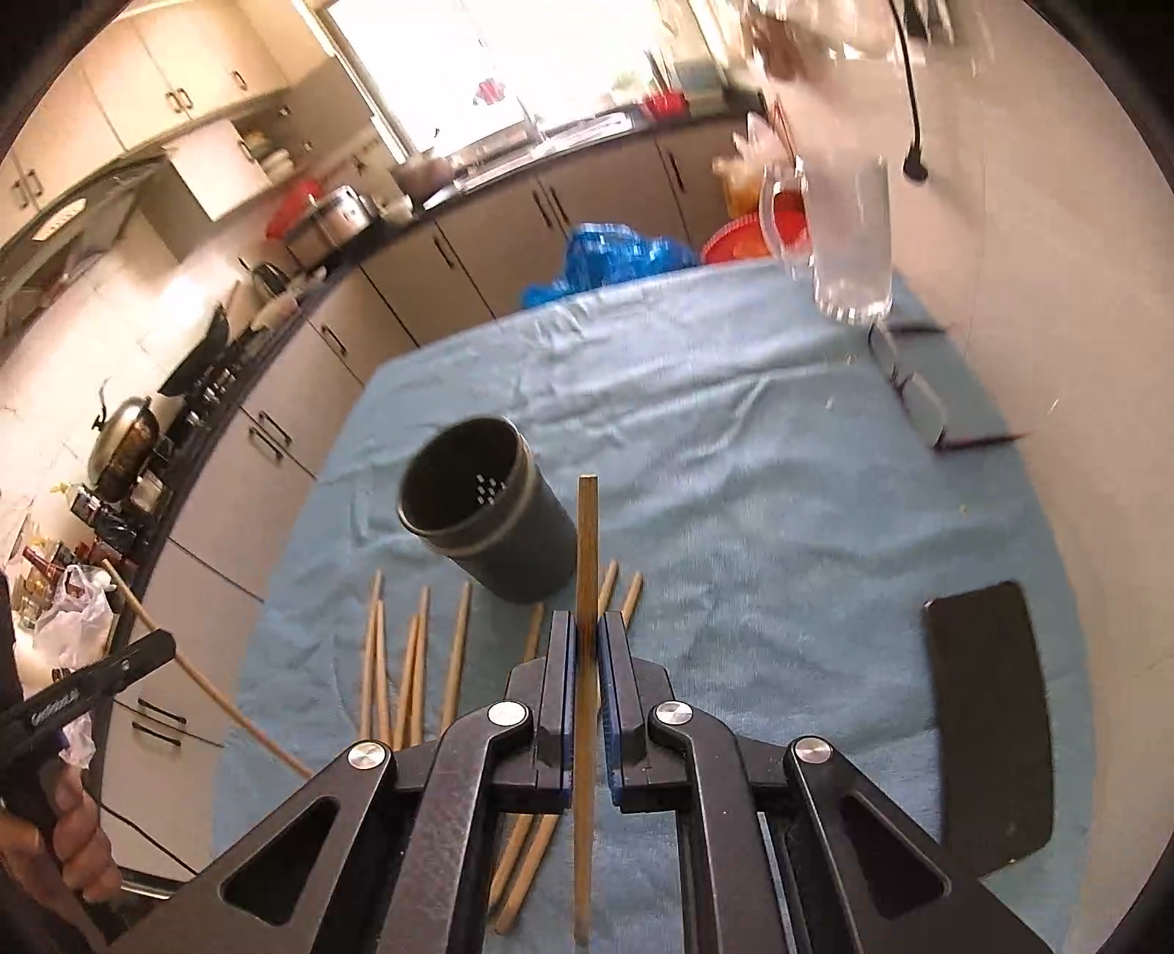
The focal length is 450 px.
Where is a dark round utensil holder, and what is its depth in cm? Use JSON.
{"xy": [507, 501], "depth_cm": 22.1}
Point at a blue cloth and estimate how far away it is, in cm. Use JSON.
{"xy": [789, 521], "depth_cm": 25.8}
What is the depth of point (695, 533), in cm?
27.8
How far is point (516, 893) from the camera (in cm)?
17.6
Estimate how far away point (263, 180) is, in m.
1.055
